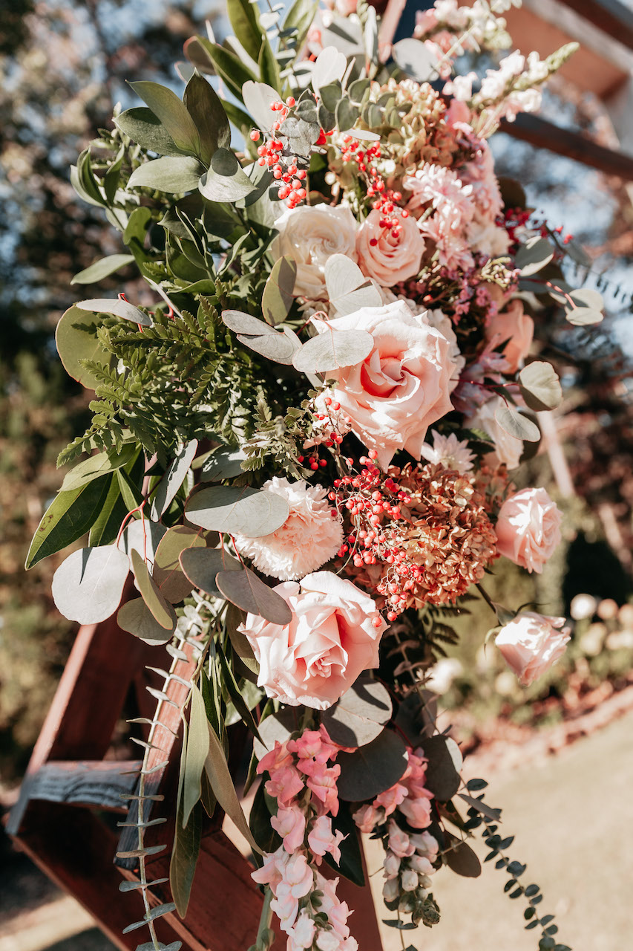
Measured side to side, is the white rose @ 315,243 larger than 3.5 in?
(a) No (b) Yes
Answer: a
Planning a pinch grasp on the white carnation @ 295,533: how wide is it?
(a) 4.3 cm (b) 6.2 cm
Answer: b
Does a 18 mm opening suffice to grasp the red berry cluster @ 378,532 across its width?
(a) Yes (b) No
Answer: b
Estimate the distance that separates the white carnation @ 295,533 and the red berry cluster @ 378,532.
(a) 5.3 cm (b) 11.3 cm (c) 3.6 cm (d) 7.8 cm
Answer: a
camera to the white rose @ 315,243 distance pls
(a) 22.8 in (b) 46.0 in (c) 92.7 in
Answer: a
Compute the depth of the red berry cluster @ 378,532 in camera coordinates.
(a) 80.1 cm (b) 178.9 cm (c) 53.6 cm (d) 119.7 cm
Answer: c
